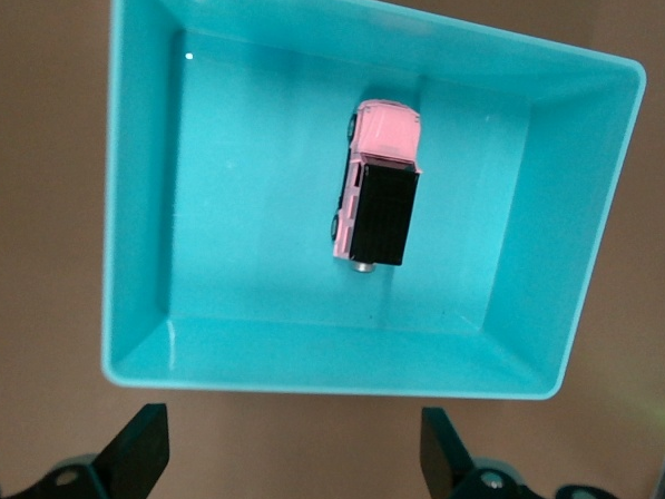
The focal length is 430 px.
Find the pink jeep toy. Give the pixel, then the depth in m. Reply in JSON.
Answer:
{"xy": [378, 184], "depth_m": 0.322}

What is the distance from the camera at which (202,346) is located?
1.047 ft

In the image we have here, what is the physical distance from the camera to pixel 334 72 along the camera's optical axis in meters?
0.34

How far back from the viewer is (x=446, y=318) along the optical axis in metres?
0.41

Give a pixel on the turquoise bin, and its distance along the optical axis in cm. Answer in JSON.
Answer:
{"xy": [142, 212], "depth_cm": 28.8}

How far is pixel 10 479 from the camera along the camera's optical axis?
36.3 centimetres

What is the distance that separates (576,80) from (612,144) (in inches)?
2.19

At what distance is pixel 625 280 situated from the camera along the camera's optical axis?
44.0 cm

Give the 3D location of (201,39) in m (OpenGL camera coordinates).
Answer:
(-0.098, 0.156, -0.320)

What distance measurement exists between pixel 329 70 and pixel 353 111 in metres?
0.04

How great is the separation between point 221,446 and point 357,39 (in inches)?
14.28

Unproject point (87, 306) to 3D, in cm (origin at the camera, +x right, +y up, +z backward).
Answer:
(-20.0, -4.7, -34.6)

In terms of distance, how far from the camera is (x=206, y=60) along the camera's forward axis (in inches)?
12.77

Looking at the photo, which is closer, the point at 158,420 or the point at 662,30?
the point at 158,420

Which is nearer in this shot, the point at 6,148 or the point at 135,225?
the point at 135,225

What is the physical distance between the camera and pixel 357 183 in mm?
332

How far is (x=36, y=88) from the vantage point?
1.012ft

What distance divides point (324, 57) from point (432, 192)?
0.472 ft
